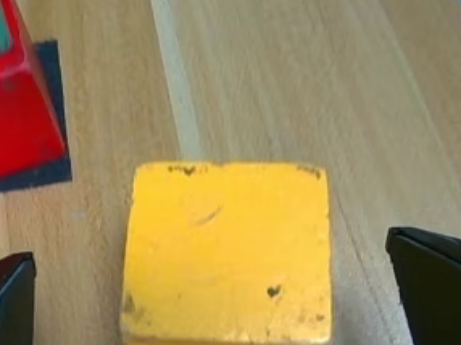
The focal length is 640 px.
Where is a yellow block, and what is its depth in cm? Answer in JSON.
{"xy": [226, 297], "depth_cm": 13.0}
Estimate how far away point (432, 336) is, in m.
0.108
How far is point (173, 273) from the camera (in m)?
0.134
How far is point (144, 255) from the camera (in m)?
0.136
